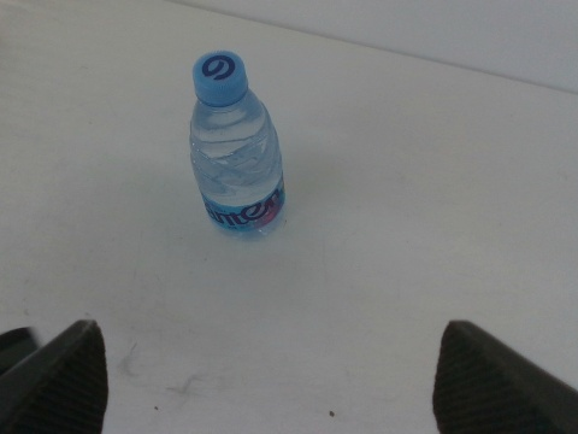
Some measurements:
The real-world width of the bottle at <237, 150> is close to six centimetres.
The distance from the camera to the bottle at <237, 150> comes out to thirty-five centimetres.
